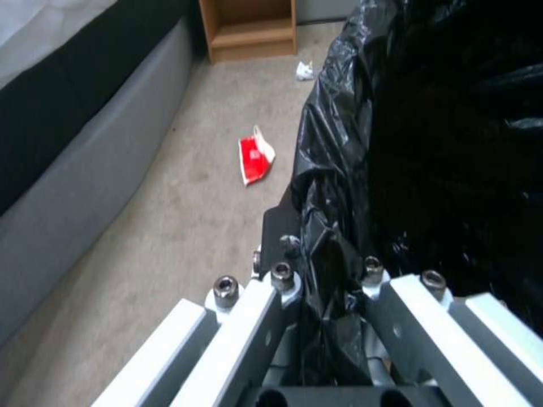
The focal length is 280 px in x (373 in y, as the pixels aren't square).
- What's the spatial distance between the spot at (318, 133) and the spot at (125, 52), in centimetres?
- 76.4 cm.
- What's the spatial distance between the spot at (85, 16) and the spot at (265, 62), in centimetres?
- 72.3 cm.
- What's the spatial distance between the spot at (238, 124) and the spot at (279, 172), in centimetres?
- 24.8 cm.
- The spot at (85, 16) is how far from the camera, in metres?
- 0.567 m.
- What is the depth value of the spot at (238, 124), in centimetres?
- 91.0 cm.
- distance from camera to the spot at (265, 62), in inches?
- 46.2 in.
